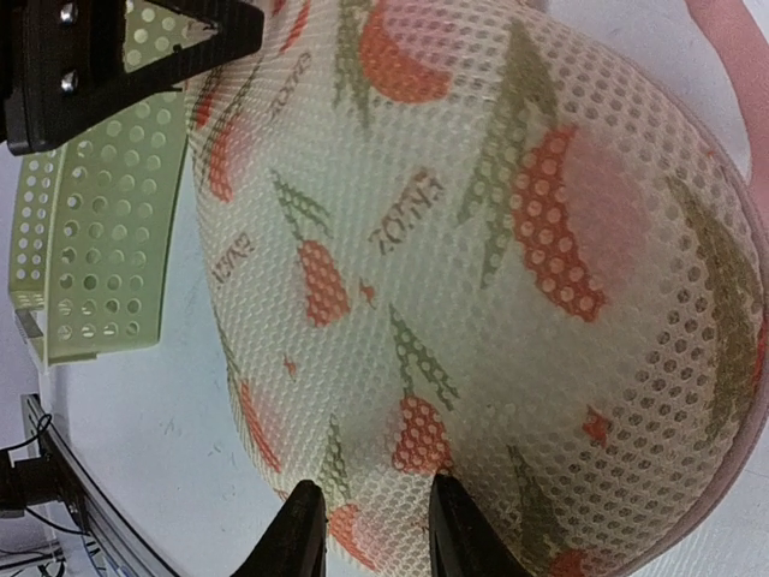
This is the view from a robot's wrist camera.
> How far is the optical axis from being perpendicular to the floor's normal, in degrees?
58°
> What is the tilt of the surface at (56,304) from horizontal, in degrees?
86°
